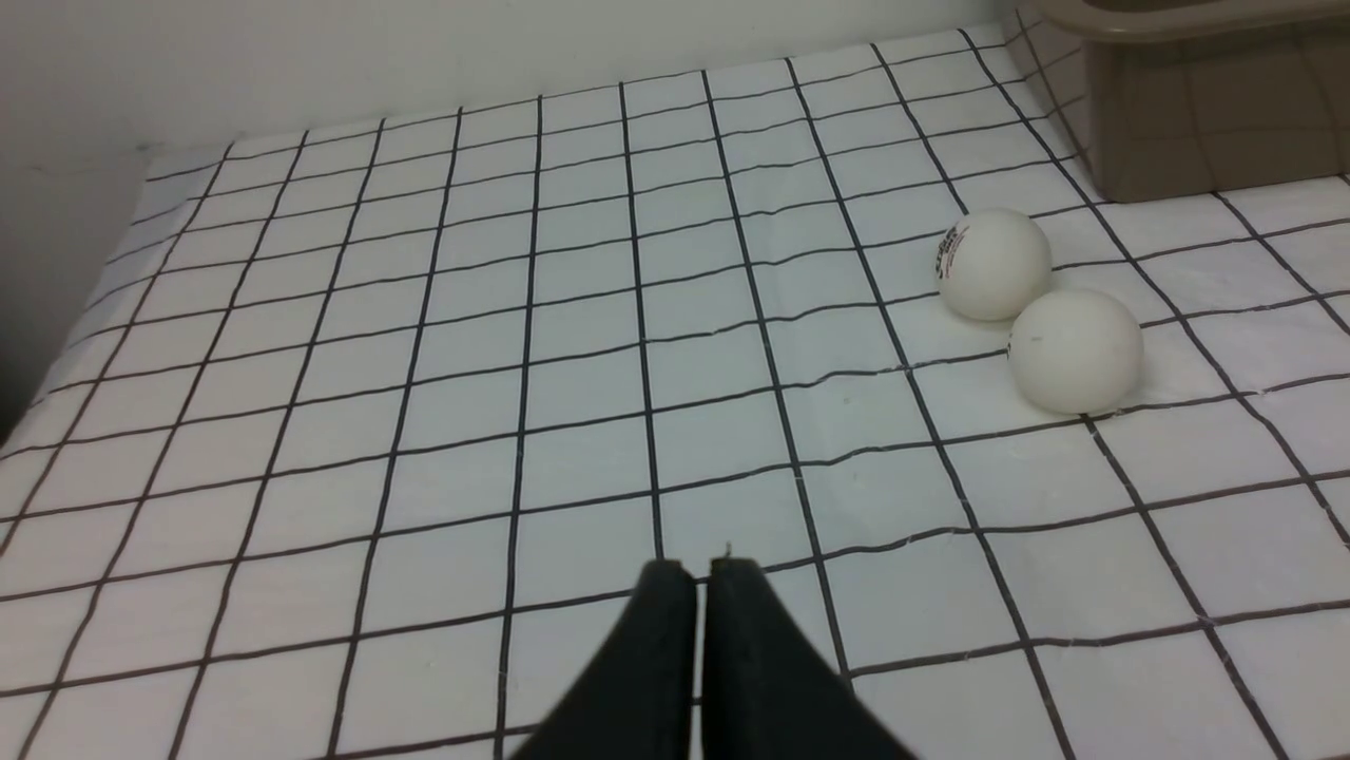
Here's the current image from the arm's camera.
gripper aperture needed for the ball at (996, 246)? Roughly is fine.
4 centimetres.

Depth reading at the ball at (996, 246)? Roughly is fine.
35 centimetres.

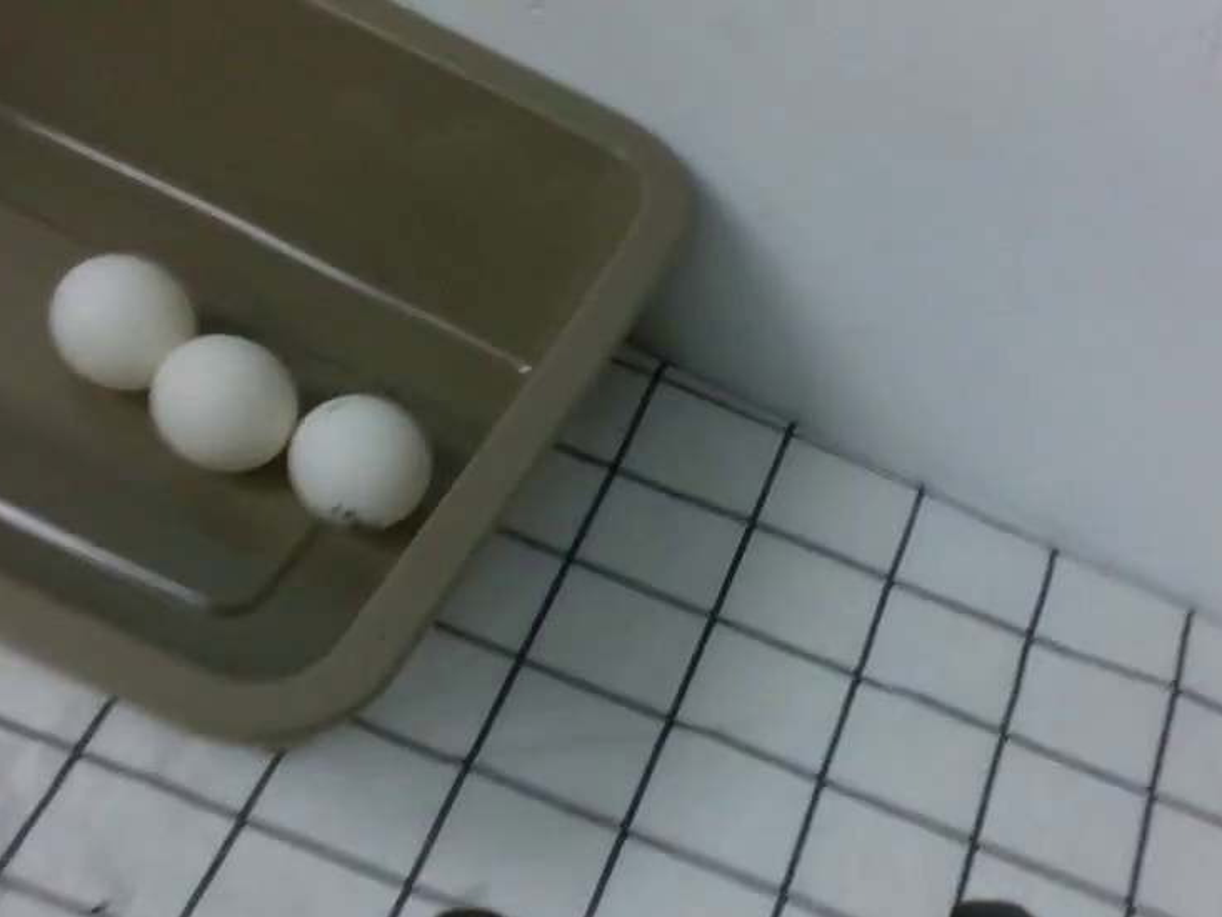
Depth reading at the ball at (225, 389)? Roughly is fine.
42 centimetres.

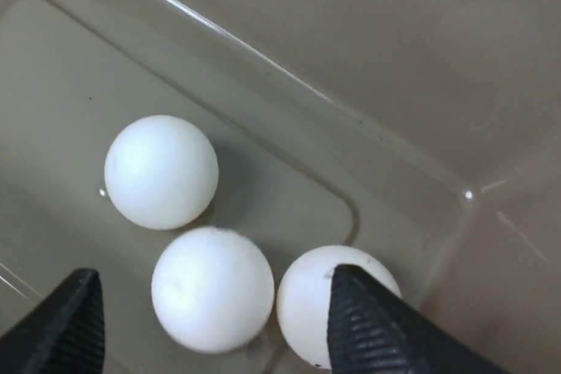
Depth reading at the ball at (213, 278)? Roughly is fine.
16 centimetres.

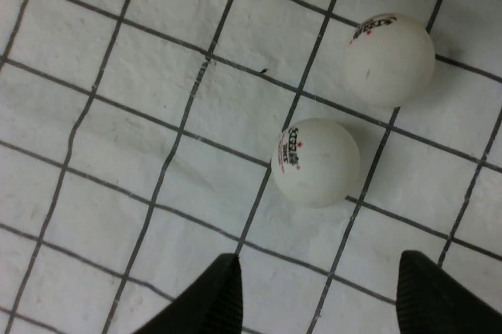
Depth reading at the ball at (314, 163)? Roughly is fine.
17 centimetres.

